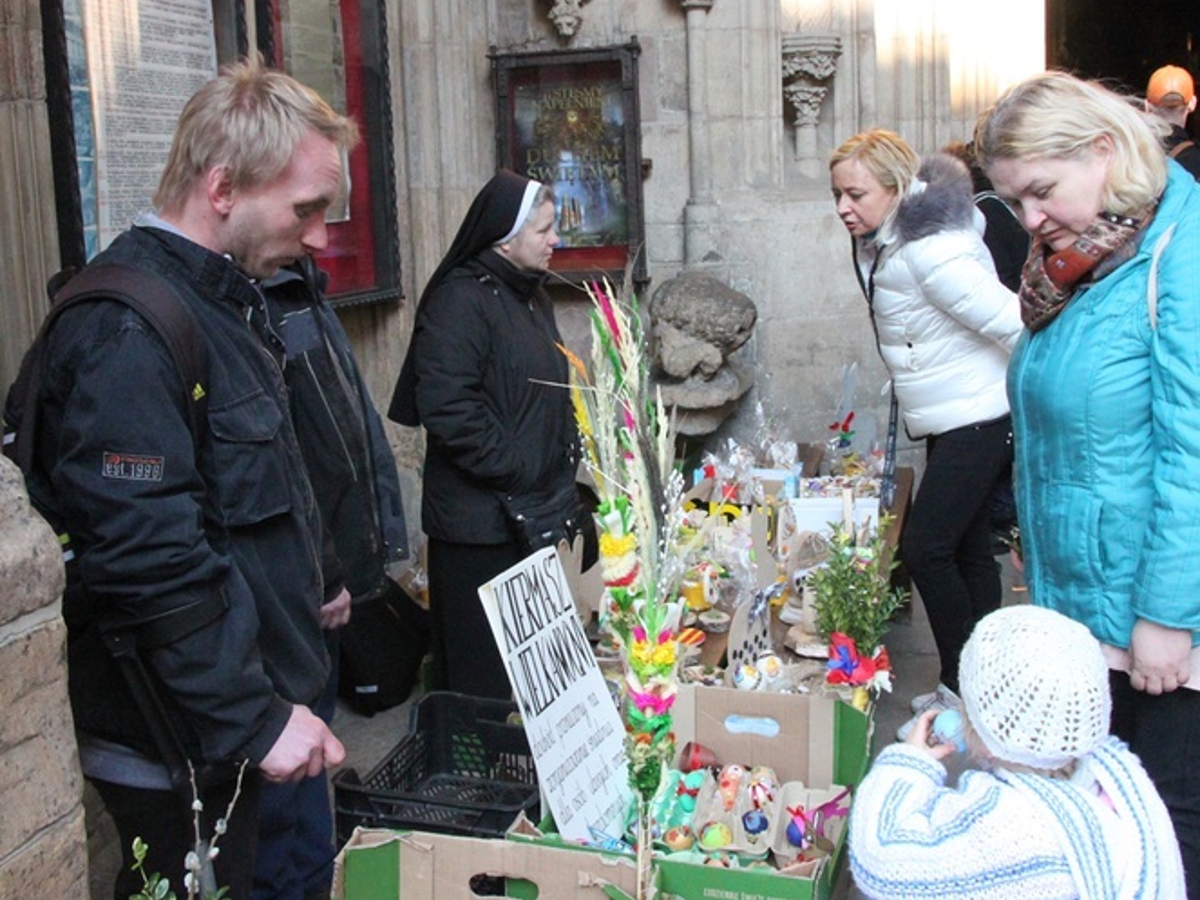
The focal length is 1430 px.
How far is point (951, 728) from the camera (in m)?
2.14
